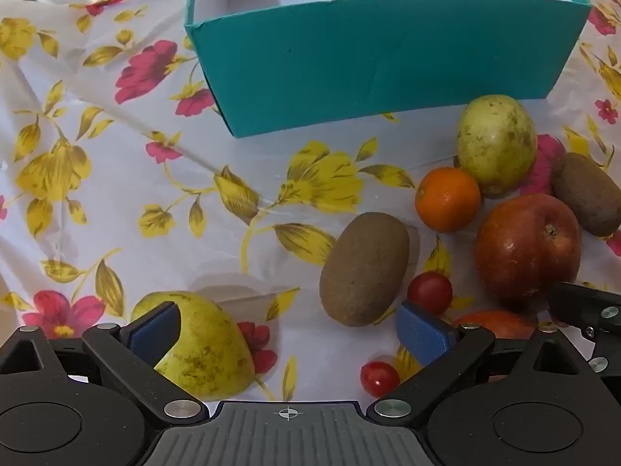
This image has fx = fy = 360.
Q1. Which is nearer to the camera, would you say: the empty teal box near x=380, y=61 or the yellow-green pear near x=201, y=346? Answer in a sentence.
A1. Of the empty teal box near x=380, y=61 and the yellow-green pear near x=201, y=346, the shallower in depth is the yellow-green pear.

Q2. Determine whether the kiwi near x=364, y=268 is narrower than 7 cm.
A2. yes

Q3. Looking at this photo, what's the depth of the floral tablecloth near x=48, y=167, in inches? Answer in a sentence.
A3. In camera coordinates, the floral tablecloth near x=48, y=167 has a depth of 10.5 in.

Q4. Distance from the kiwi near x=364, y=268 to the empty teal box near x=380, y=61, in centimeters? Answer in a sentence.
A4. Measured point to point, the empty teal box near x=380, y=61 and the kiwi near x=364, y=268 are 12.8 cm apart.

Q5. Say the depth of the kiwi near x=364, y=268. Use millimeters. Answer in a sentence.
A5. Along the camera's viewing axis, the kiwi near x=364, y=268 is 179 mm out.

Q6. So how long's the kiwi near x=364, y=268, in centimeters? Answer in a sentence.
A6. In the real world, the longest dimension of the kiwi near x=364, y=268 is about 6.6 cm.

